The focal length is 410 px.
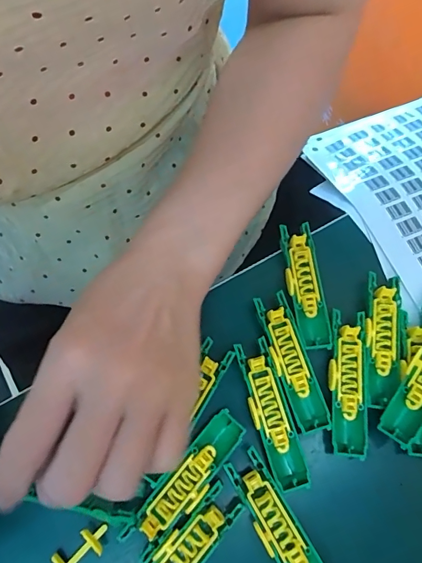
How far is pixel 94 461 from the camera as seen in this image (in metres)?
0.157

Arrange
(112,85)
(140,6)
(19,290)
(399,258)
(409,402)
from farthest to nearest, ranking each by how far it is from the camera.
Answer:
(19,290)
(399,258)
(112,85)
(409,402)
(140,6)

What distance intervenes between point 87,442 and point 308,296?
0.144 metres

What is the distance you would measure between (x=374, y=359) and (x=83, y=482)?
0.163 m

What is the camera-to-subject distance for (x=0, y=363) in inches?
19.52

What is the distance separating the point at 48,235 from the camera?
29.6 cm

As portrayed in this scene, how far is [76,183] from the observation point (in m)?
0.267

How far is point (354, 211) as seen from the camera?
0.899 feet

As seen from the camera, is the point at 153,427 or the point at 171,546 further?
the point at 171,546

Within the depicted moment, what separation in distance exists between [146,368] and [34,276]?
0.625ft

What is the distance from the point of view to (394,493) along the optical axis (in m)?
0.227

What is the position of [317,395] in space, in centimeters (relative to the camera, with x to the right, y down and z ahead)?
(5.8, 6.3, 22.5)

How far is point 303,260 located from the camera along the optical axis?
24.8 cm

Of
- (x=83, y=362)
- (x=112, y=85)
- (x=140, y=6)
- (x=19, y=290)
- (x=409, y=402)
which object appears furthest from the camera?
(x=19, y=290)

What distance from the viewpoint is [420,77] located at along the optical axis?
62.0 cm

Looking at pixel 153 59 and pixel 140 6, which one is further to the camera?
pixel 153 59

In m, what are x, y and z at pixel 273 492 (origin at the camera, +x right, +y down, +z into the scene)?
(0.031, 0.105, 0.205)

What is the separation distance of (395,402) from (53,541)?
0.622 feet

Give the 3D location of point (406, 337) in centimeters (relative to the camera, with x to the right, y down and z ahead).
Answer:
(11.1, 3.2, 23.3)

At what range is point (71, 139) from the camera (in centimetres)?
23.6

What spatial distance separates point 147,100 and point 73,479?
213mm

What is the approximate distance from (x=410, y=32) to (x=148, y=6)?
1.932 ft

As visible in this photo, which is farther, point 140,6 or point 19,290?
point 19,290
